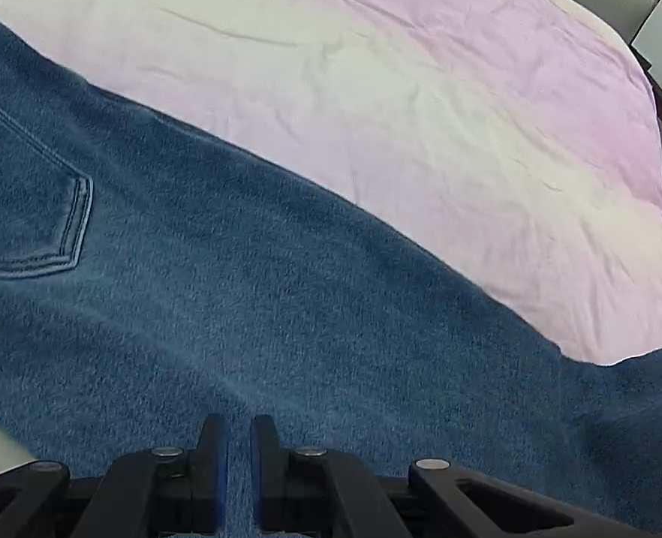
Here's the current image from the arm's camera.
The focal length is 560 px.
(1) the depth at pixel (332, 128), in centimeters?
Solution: About 43.8 centimeters.
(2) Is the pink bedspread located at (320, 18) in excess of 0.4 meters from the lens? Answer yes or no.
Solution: Yes.
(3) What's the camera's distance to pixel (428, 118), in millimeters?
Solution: About 540 millimeters.
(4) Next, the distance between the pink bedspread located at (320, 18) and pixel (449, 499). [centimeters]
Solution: About 54.8 centimeters.
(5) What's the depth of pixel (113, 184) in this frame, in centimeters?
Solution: About 30.3 centimeters.
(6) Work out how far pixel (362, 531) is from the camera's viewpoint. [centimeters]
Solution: About 7.5 centimeters.
